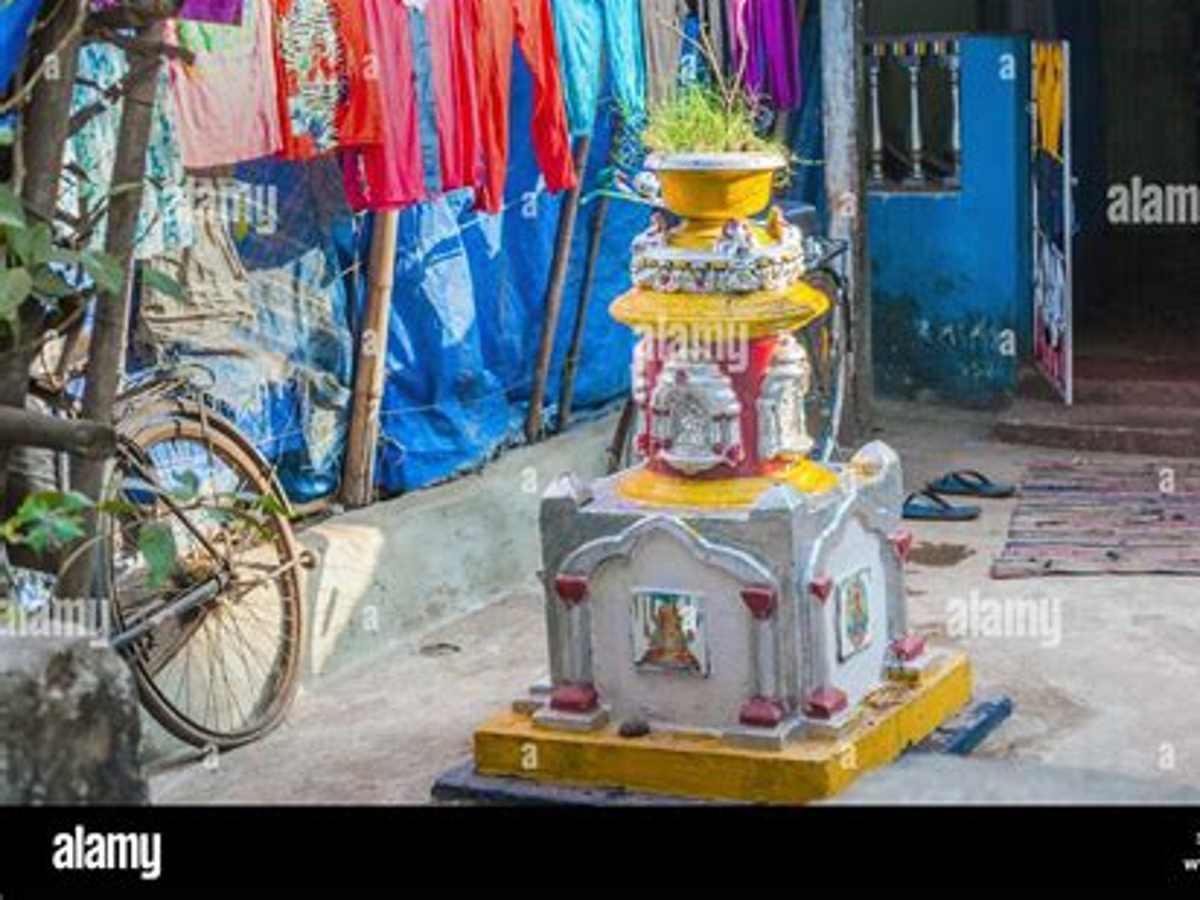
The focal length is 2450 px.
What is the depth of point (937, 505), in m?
10.859
